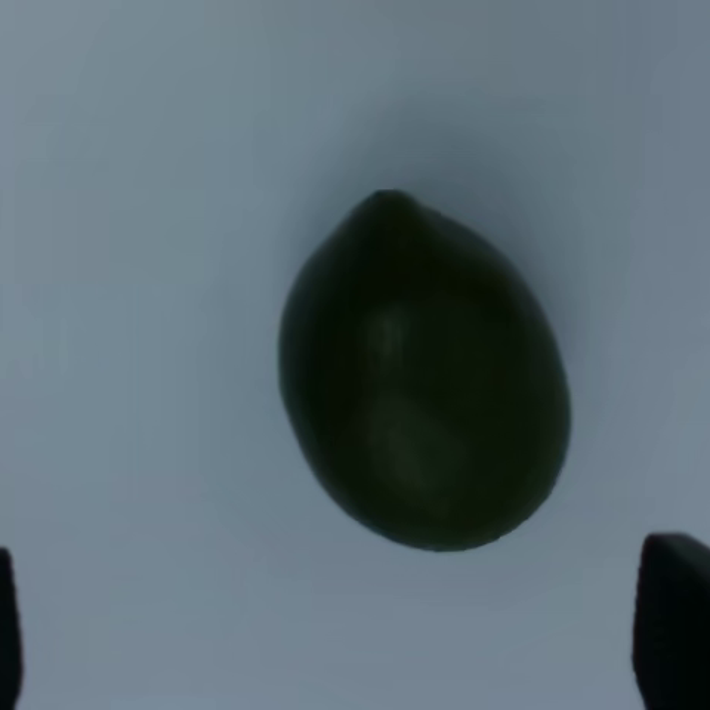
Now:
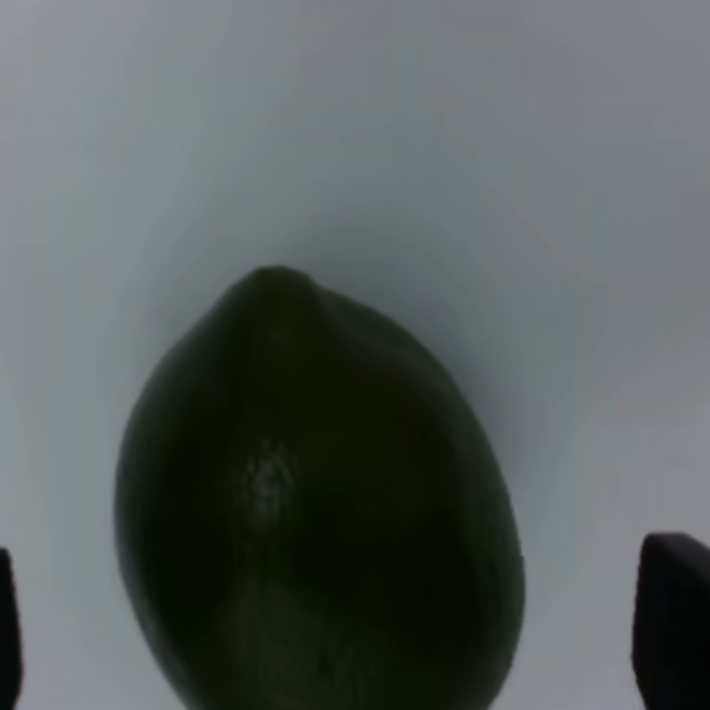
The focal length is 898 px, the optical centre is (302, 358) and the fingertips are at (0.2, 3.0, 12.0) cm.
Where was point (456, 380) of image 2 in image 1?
[522, 272]
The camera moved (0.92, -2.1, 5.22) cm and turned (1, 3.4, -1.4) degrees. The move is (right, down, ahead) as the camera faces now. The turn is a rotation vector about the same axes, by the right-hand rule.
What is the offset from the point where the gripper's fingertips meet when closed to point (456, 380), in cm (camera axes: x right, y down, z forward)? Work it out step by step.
Match in image 1: (522, 272)
Lens distortion: small
Corrected for the turn = (522, 272) rotated by (-1, -3.4, 1.4) degrees = (468, 293)
Disparity in y = 293 - 380 = -87 px
Pixels from centre = 293 - 358 = -65 px
Depth = (focal length · move down - pixels from centre · move ahead) / disparity = (898 · (-2.1) - (-65) · 5.22) / (-87) = (-1885.8 - (-339.3)) / (-87) = -1546.5 / (-87) = 17.8 cm
Right of the camera = (x - centre x) · depth / focal length = (456 - 302) · 17.8 / 898 = 3.1 cm
Down from the camera = (y - centre y) · depth / focal length = (380 - 358) · 17.8 / 898 = 0.4 cm
From the fingertips = (right, down, depth) - fingertips = (3.1, 0.4, 17.8) - (0.2, 3.0, 12.0) = (2.9, -2.6, 5.8) cm
Is that point where the fingertips would close? no
